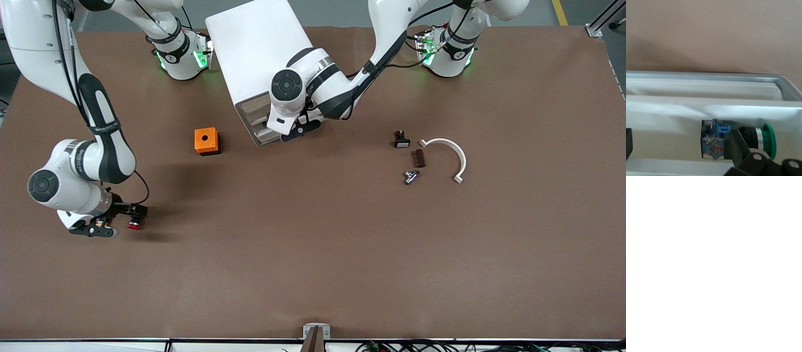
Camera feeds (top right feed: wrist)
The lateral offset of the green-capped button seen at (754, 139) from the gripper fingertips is 7.6 cm right.
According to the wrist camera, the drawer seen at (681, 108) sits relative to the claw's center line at 2.5 cm up.
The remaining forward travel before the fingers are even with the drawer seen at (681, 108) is 1.9 cm.
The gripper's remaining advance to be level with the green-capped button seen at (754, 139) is 0.8 cm.
